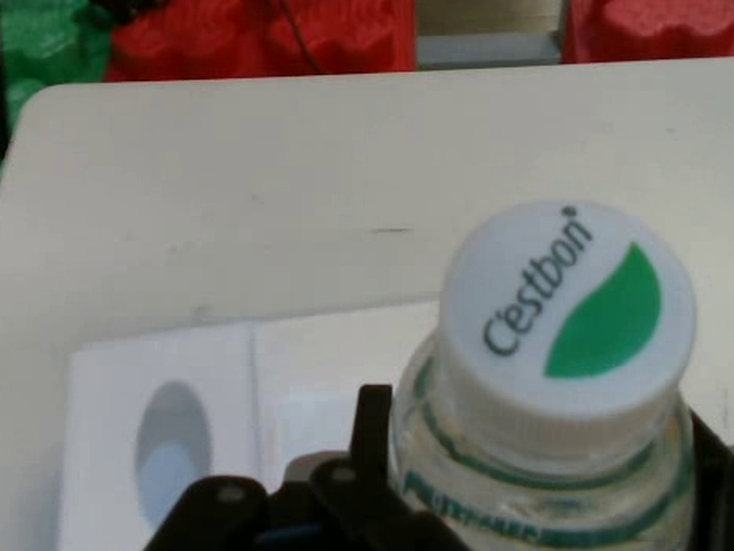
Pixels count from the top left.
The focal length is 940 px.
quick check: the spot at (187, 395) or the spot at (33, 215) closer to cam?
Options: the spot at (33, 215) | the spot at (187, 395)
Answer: the spot at (187, 395)
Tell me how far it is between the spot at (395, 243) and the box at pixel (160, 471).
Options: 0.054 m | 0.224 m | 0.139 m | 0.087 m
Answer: 0.224 m
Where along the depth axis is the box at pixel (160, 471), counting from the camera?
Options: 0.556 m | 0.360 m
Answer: 0.556 m
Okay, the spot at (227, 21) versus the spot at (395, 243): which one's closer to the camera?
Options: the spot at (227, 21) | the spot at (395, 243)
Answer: the spot at (395, 243)
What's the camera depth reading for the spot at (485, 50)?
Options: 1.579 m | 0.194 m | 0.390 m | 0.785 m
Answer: 1.579 m
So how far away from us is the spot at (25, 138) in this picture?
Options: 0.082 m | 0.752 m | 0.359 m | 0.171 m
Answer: 0.752 m
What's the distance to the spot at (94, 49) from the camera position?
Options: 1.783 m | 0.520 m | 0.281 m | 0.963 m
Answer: 0.963 m
